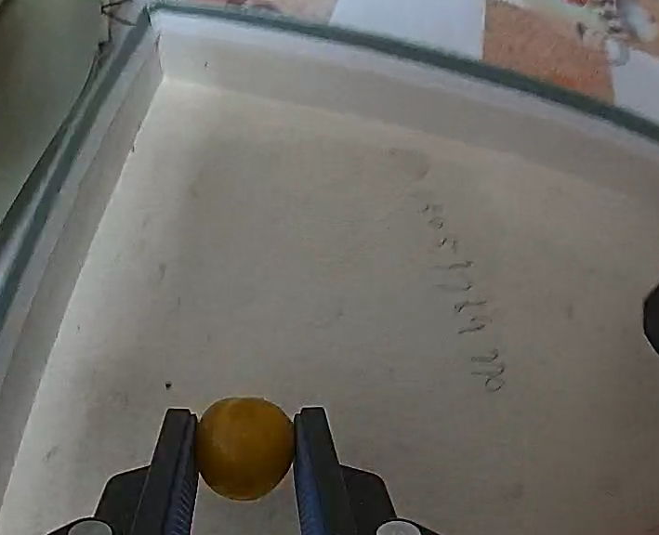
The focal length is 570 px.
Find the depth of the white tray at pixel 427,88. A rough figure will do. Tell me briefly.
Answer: Along the camera's viewing axis, the white tray at pixel 427,88 is 17 centimetres out.
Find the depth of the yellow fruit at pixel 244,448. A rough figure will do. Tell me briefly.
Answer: Along the camera's viewing axis, the yellow fruit at pixel 244,448 is 11 centimetres out.
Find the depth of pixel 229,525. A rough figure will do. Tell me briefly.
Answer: Along the camera's viewing axis, pixel 229,525 is 13 centimetres out.
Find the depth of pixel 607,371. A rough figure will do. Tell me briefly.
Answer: Along the camera's viewing axis, pixel 607,371 is 16 centimetres out.
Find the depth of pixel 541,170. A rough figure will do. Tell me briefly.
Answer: Along the camera's viewing axis, pixel 541,170 is 19 centimetres out.
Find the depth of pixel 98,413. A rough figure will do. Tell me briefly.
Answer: Along the camera's viewing axis, pixel 98,413 is 14 centimetres out.
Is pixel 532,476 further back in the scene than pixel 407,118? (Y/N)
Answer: N
